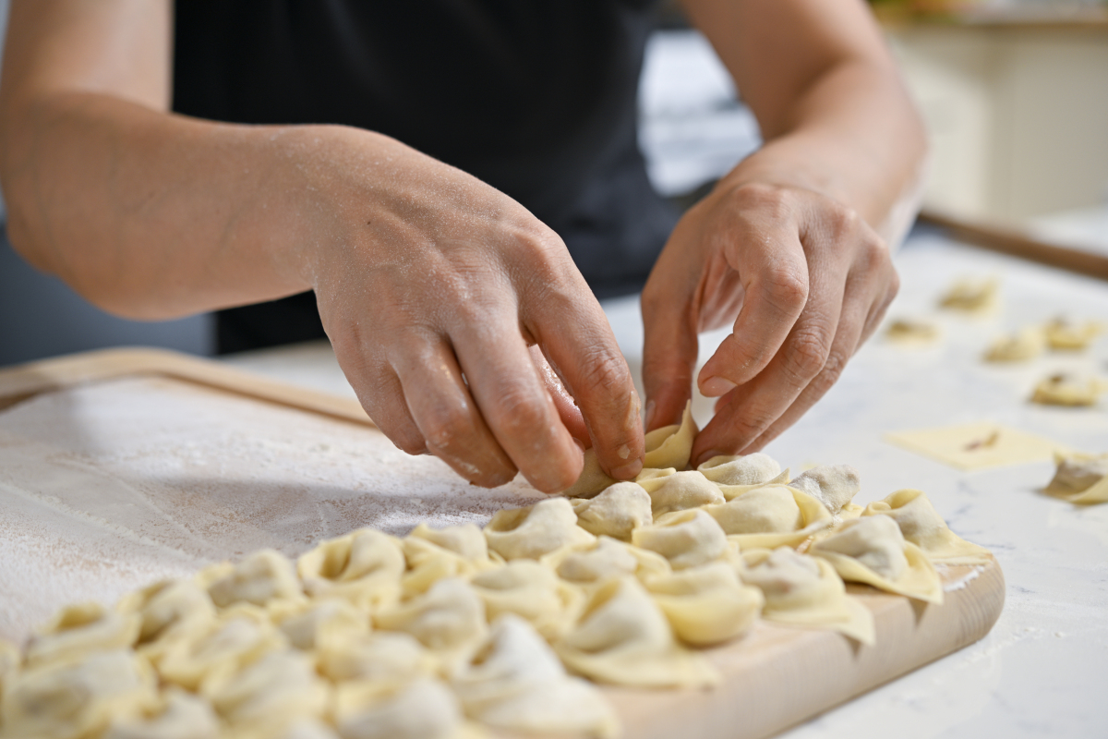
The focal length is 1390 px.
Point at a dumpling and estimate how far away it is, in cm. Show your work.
Position in the image: (631, 643)
Endpoints: (581, 621), (718, 682)
Apparent size = √((718 - 581)² + (682 - 621)²) = 150 px
Real size ≈ 4.5 cm
Depth = focal length · real size / apparent size = 1390 · 4.5 / 150 = 41.7 cm
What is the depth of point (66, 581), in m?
0.478
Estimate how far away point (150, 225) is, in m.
0.607
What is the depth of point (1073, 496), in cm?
57.2
